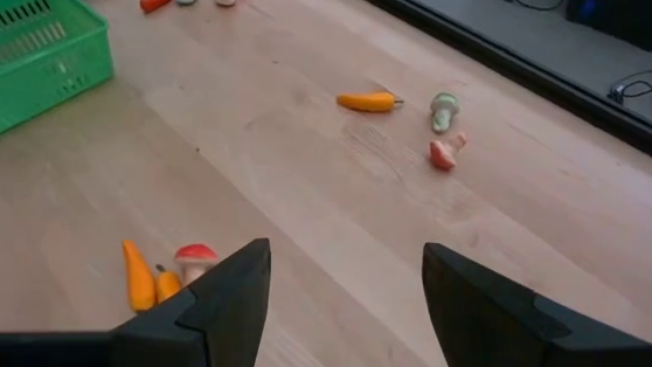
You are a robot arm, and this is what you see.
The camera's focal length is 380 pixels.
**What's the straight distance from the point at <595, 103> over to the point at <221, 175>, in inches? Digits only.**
14.3

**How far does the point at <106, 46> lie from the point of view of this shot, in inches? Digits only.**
13.7

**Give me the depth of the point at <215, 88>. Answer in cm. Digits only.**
38.1

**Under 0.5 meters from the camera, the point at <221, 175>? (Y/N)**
Y

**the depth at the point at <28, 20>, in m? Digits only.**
0.377

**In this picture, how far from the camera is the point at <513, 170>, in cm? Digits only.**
34.2

